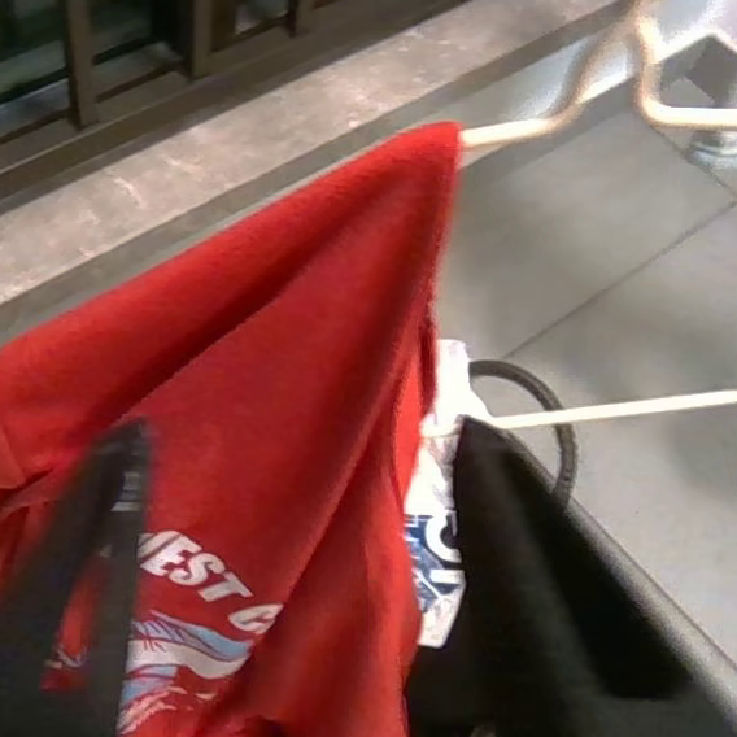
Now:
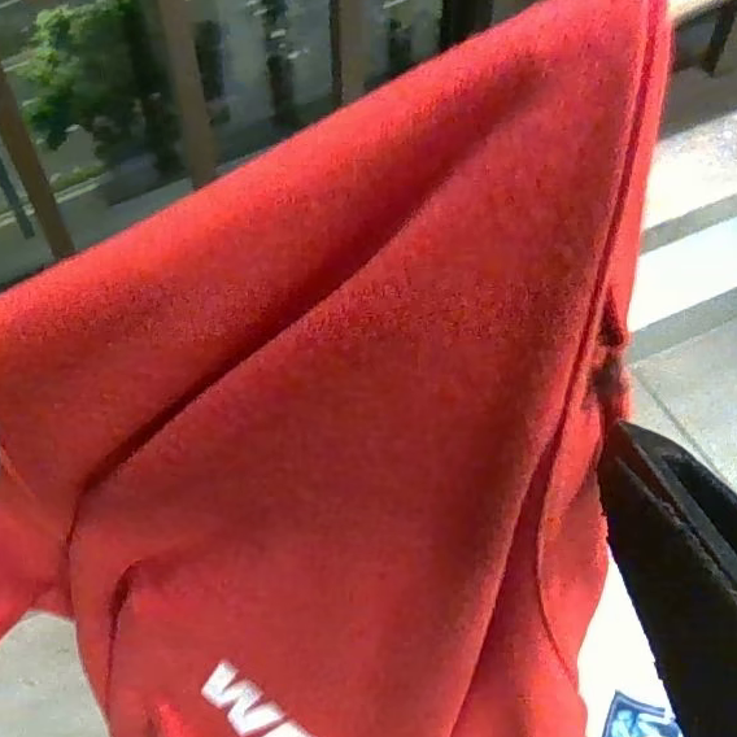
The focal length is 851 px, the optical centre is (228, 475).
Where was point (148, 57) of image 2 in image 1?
out of view
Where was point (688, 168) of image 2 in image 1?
[376, 78]
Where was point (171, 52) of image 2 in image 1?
out of view
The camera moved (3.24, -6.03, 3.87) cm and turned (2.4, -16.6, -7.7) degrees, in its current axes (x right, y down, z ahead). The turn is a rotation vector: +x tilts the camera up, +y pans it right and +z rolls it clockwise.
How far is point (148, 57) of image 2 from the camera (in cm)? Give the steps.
Same point in image 1: out of view, so can't triangulate
Estimated depth ≈ 63.6 cm
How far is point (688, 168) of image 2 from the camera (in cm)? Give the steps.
Same point in image 1: (376, 78)
Lens distortion: small
Without the rotation = (376, 78) rotated by (-2.4, 16.6, 7.7) degrees = (702, 123)
Shift in y = 123 - 168 = -45 px
Pixels from centre = 123 - 475 = -352 px
Depth = (focal length * move down - pixels from centre * move ahead) / shift = (851 * (-6.03) - (-352) * 3.87) / (-45) = (-5131.53 - (-1362.24)) / (-45) = -3769.29 / (-45) = 83.8 cm
